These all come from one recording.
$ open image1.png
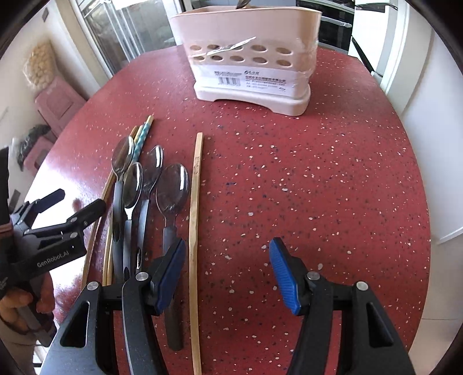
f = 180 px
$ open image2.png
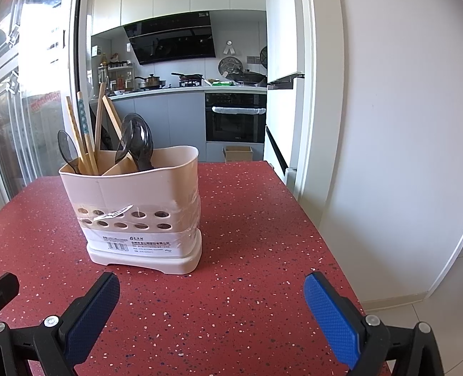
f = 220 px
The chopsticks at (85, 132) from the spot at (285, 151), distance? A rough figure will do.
distance from the chopsticks at (85, 132) to the spot at (285, 151) is roughly 596 mm
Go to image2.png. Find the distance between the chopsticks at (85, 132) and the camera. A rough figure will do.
The chopsticks at (85, 132) lie at roughly 242 mm from the camera.
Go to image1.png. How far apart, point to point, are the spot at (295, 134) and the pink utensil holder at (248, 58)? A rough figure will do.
The Euclidean distance from the spot at (295, 134) to the pink utensil holder at (248, 58) measures 99 mm.
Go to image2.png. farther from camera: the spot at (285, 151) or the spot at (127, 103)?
As for the spot at (285, 151) and the spot at (127, 103), the farther away is the spot at (127, 103).
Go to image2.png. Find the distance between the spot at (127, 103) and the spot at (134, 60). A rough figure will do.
As the crow flies, the spot at (127, 103) to the spot at (134, 60) is 745 mm.
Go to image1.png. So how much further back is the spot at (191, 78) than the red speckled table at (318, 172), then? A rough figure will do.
Along the optical axis, the spot at (191, 78) is offset behind the red speckled table at (318, 172) by 115 mm.
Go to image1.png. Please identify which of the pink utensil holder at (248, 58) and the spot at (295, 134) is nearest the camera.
Comparing how far the pink utensil holder at (248, 58) and the spot at (295, 134) are from the camera, the nearer is the pink utensil holder at (248, 58).
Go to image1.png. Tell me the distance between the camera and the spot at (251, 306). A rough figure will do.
The spot at (251, 306) sits 115 mm from the camera.
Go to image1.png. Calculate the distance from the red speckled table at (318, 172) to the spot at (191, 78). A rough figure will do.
Measured point to point, the red speckled table at (318, 172) and the spot at (191, 78) are 272 mm apart.
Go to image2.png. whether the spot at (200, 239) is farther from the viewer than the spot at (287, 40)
no
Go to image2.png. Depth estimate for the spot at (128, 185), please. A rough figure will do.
The range from the camera to the spot at (128, 185) is 189 mm.
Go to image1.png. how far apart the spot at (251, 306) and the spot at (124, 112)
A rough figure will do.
Straight-line distance, the spot at (251, 306) to the spot at (124, 112): 343 mm.
